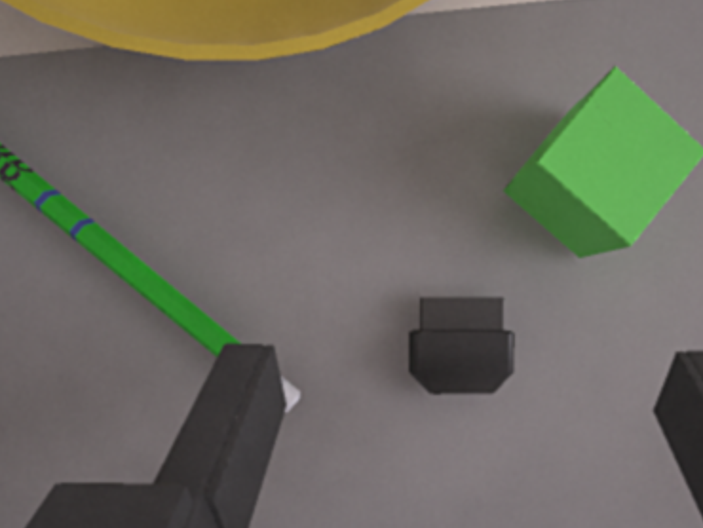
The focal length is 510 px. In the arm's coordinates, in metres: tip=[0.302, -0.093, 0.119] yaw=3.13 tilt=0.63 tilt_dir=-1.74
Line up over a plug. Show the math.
Plug: pixel (460, 346)
Where the gripper would land if lowered straight down: (450, 363)
Offset right in the picture ≈ 0.003 m
Offset up in the picture ≈ 0.005 m
Picture right, in the arm's axes = (cos(yaw), sin(yaw)) = (cos(3.13), sin(3.13)) = (-1.000, 0.012)
Picture up, in the arm's axes = (-sin(yaw), cos(yaw)) = (-0.012, -1.000)
Move = offset right × picture right + offset up × picture up = 0.003 × (-1.000, 0.012) + 0.005 × (-0.012, -1.000) = (-0.003, -0.005) m
Target = tip + move = (0.302, -0.093) + (-0.003, -0.005) = (0.299, -0.098) m
Distance to move = √((-0.003)² + (-0.005)²) = 0.006 m
Lined up before the move (within 0.02 m)? 0.006 < 0.02, so yes
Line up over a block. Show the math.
Block: pixel (605, 168)
Where the gripper would land if lowered straight down: (450, 363)
Offset right in the picture ≈ 0.033 m
Offset up in the picture ≈ 0.050 m
Picture right, in the arm's axes = (cos(yaw), sin(yaw)) = (cos(3.13), sin(3.13)) = (-1.000, 0.012)
Picture up, in the arm's axes = (-sin(yaw), cos(yaw)) = (-0.012, -1.000)
Move = offset right × picture right + offset up × picture up = 0.033 × (-1.000, 0.012) + 0.050 × (-0.012, -1.000) = (-0.034, -0.050) m
Target = tip + move = (0.302, -0.093) + (-0.034, -0.050) = (0.268, -0.143) m
Distance to move = √((-0.034)² + (-0.050)²) = 0.060 m
Lined up before the move (within 0.02 m)? 0.060 ≥ 0.02, so no
